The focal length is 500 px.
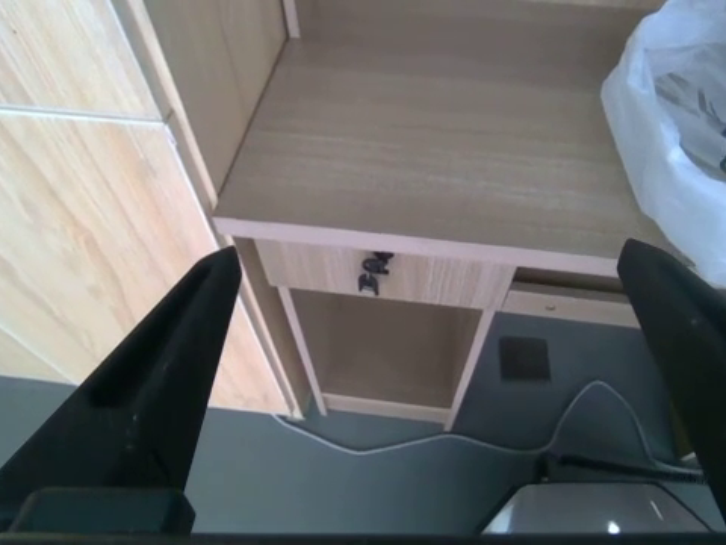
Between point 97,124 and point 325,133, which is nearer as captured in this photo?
point 97,124

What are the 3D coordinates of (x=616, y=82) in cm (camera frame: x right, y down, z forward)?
(25.5, -19.1, 50.2)

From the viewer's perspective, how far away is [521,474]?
1026 millimetres

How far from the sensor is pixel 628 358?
116.7 cm

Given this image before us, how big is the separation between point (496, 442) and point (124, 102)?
0.952 metres

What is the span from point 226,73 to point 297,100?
0.112 m

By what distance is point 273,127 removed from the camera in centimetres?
58.1

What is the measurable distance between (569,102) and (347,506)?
83.5 cm

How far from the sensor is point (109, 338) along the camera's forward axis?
0.810m

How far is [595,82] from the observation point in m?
0.631

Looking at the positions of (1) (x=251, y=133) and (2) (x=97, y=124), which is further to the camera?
(1) (x=251, y=133)

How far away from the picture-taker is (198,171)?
0.488 m

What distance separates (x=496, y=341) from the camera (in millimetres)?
1200

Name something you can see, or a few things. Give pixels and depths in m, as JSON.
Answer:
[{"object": "small black drawer latch", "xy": [375, 273], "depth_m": 0.538}]

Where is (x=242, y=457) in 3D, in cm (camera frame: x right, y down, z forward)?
(-25.6, 39.4, 106.7)

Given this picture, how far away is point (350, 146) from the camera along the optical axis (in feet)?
1.848

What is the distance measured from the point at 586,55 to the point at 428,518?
2.812ft

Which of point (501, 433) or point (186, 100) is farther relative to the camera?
point (501, 433)
